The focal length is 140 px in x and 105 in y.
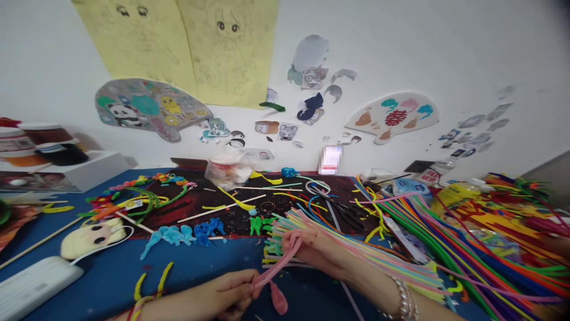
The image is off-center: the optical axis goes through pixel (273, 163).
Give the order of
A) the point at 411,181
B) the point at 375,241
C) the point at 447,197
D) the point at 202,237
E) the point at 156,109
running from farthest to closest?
the point at 411,181 → the point at 447,197 → the point at 156,109 → the point at 375,241 → the point at 202,237

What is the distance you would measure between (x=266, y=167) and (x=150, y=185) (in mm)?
389

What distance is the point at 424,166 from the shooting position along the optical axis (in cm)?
65.8

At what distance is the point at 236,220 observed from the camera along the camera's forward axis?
352 mm

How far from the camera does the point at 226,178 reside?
0.426 metres

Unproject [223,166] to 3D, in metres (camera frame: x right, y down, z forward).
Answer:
(-0.143, 0.010, 0.399)

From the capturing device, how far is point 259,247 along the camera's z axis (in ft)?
0.988

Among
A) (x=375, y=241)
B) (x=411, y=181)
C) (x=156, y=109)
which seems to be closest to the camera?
(x=375, y=241)

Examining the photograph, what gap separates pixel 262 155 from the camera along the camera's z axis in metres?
0.563

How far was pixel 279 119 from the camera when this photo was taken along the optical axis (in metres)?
0.463

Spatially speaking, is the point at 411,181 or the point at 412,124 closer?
the point at 412,124

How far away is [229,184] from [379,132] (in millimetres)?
589

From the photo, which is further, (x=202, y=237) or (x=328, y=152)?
(x=328, y=152)

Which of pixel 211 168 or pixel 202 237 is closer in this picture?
pixel 202 237

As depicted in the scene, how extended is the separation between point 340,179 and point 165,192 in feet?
1.987

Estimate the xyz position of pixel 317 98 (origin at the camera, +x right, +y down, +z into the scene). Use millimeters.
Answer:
(129, -261, 427)

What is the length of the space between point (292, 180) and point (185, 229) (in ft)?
1.204

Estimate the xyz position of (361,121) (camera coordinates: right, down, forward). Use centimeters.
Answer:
(30.2, -19.3, 48.7)

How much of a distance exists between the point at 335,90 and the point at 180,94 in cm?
44.2

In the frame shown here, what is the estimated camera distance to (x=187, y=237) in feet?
0.969

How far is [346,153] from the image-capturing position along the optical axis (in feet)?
1.893

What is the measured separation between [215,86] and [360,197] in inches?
25.79

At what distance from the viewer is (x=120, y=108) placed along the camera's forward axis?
0.406 metres
